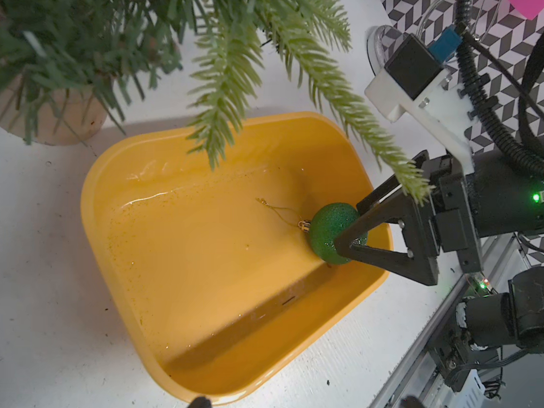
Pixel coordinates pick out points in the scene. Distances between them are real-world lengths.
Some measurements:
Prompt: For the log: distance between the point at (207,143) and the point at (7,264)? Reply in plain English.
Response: Measured point to point, the point at (207,143) and the point at (7,264) are 18.0cm apart.

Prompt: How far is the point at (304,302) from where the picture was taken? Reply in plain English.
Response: The distance from the camera to the point at (304,302) comes out to 31.8cm.

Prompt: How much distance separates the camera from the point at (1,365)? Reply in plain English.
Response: The distance from the camera to the point at (1,365) comes out to 18.9cm.

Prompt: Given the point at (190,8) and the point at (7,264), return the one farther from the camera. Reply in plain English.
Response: Of the point at (190,8) and the point at (7,264), the more distant from the viewpoint is the point at (7,264).

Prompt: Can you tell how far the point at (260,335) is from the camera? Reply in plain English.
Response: Seen from the camera, the point at (260,335) lies at a depth of 28.0cm.

